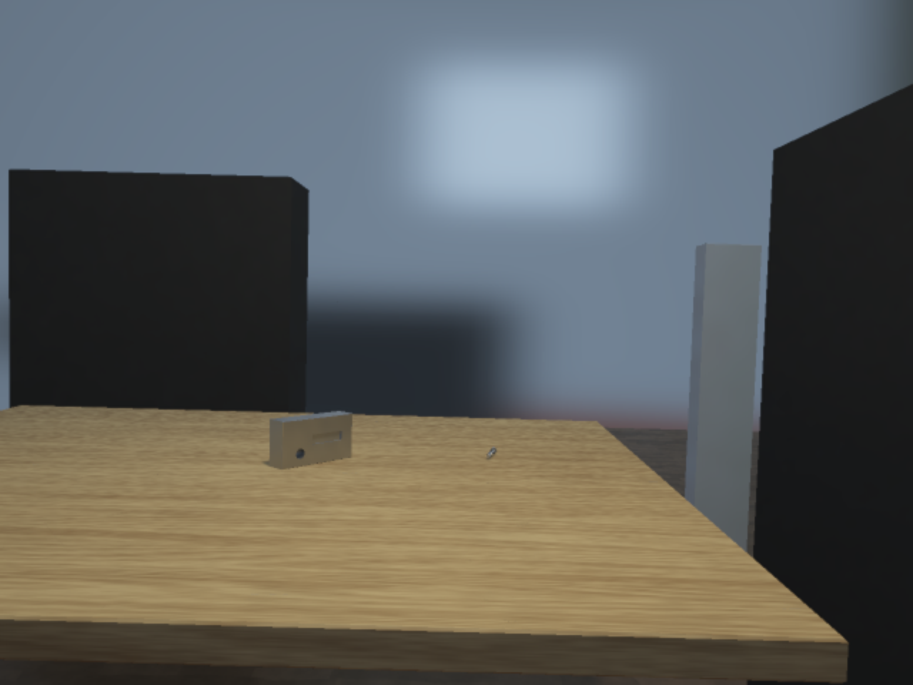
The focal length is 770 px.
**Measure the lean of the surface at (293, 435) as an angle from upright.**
0 degrees

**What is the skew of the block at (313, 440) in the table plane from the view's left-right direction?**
48 degrees

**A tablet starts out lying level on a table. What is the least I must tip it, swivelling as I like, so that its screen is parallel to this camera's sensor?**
87 degrees

